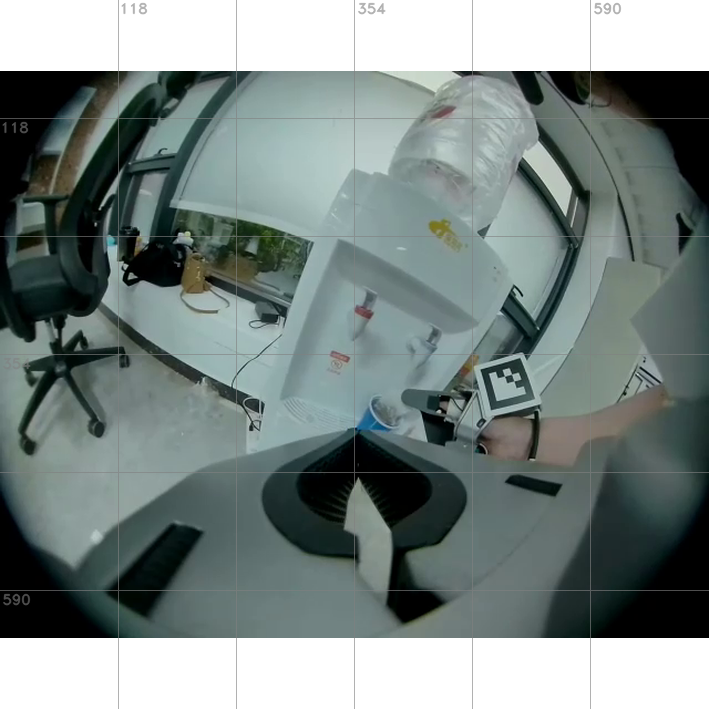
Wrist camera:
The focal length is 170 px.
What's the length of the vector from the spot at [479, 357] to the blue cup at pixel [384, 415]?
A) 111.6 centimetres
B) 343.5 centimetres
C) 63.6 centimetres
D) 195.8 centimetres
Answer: A
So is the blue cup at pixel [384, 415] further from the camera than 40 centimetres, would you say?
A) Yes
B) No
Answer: B
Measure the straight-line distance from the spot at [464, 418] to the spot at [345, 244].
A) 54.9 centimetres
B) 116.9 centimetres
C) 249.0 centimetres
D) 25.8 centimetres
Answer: D
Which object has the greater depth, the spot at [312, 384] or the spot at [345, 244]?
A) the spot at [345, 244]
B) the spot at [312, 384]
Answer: B
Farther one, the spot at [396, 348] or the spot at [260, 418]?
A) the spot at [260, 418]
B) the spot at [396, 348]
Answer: A
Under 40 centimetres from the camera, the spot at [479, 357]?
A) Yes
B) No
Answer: B
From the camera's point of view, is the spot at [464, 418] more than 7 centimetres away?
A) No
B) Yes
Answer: B
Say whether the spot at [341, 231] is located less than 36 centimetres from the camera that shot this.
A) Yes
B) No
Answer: A
